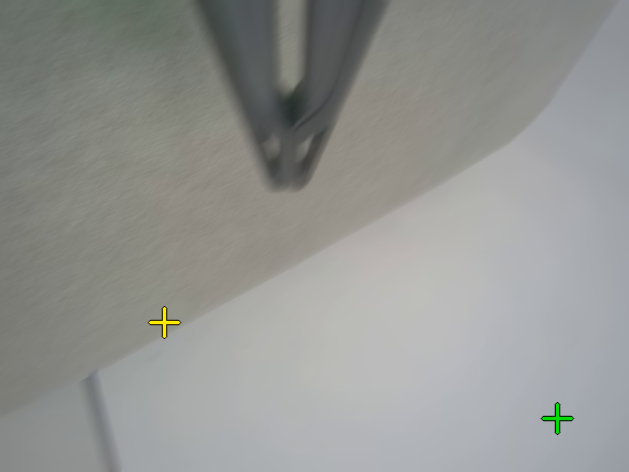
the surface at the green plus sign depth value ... 499mm
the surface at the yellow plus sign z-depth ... 351mm
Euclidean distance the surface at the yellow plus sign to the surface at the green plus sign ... 588mm
